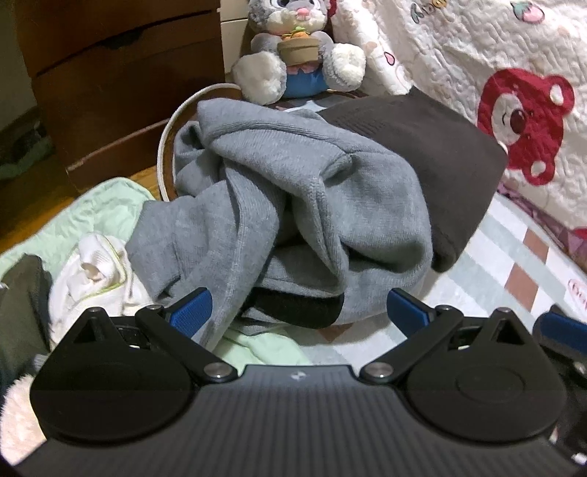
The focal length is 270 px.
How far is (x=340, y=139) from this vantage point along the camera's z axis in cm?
23.8

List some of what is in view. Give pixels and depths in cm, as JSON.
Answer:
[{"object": "pale green cloth", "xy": [102, 213], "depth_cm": 30.5}, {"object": "folded dark brown garment", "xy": [432, 158], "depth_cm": 31.5}, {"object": "wooden dresser", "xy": [121, 73], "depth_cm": 29.3}, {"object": "crumpled grey sweater", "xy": [293, 206], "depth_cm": 21.4}, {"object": "plush rabbit", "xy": [298, 47], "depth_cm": 48.3}]

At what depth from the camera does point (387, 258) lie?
0.740ft

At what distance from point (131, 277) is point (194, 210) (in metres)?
0.118

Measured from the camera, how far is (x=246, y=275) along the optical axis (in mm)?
209

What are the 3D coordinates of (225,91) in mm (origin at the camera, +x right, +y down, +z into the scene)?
(-131, -256, 449)

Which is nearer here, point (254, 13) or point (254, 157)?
point (254, 157)

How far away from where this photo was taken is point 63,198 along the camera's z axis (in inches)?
14.13

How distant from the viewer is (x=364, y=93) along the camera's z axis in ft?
2.052

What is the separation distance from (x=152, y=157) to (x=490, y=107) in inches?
26.33

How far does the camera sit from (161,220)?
0.264 metres

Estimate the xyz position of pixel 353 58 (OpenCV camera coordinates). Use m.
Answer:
(0.129, -0.389, 0.526)

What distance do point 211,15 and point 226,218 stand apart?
14.48 inches

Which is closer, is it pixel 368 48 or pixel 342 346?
pixel 342 346

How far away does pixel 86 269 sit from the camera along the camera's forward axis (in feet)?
0.815

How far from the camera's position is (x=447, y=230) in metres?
0.266

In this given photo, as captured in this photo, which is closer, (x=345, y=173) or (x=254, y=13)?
(x=345, y=173)

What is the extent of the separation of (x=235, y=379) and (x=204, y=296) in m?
0.065
